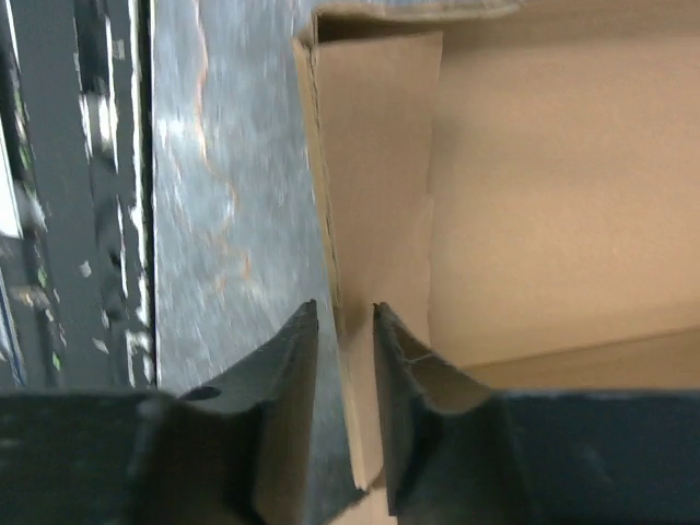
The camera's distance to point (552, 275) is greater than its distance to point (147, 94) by 6.0 centimetres.
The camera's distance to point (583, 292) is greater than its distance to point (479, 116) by 5.2 centimetres.
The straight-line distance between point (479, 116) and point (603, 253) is 10.2 centimetres.
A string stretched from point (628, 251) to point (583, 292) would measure 3.0 centimetres.
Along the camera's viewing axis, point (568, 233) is 20.6 centimetres out.
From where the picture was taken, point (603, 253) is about 21.4 centimetres away.
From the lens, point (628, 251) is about 21.6 centimetres away.
